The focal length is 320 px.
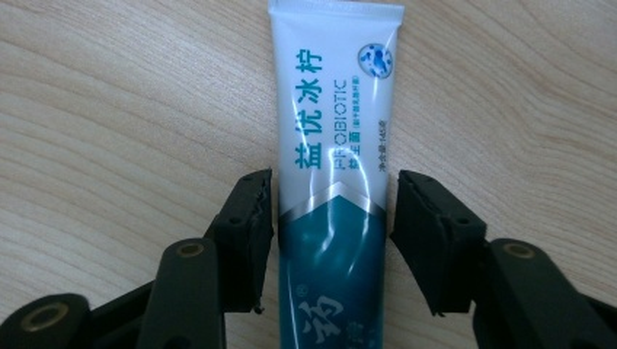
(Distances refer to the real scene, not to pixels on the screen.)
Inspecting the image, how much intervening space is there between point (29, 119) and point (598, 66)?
0.683ft

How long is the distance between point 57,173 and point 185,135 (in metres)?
0.048

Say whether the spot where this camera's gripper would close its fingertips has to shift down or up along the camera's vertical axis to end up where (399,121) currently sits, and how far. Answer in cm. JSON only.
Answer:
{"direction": "up", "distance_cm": 2.6}

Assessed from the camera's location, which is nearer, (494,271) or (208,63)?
(494,271)

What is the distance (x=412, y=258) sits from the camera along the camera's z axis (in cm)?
8.5

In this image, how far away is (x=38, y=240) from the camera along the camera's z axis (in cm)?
11.3

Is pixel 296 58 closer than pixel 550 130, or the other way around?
pixel 296 58

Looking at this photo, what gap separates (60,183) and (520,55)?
174mm

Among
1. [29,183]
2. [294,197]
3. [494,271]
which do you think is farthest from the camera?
[29,183]

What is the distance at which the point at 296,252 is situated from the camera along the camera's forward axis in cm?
8.2

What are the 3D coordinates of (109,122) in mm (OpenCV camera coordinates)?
(-72, -19, 114)

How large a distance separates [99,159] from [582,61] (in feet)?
0.590

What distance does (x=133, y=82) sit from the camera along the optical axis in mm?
114

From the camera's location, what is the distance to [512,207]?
11.5 centimetres

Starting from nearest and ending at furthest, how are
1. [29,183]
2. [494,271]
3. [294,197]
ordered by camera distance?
1. [494,271]
2. [294,197]
3. [29,183]

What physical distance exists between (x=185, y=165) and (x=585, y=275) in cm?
15.2

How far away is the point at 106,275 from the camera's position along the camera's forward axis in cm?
11.4

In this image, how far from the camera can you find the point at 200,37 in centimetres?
11.4

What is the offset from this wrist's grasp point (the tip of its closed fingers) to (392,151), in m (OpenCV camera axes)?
(0.022, -0.015, 0.002)

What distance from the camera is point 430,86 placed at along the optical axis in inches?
4.52

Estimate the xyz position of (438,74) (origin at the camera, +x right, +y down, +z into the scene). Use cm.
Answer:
(4.8, -3.6, 11.5)

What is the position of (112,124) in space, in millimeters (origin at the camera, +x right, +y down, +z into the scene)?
(-71, -18, 114)

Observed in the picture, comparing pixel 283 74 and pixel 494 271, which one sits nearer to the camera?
pixel 494 271

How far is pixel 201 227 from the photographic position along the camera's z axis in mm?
114

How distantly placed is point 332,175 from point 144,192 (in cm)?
7.3

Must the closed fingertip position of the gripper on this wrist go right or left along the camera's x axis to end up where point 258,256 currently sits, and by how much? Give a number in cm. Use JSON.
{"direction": "left", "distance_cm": 2.1}

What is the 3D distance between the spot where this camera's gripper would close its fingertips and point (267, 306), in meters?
0.048
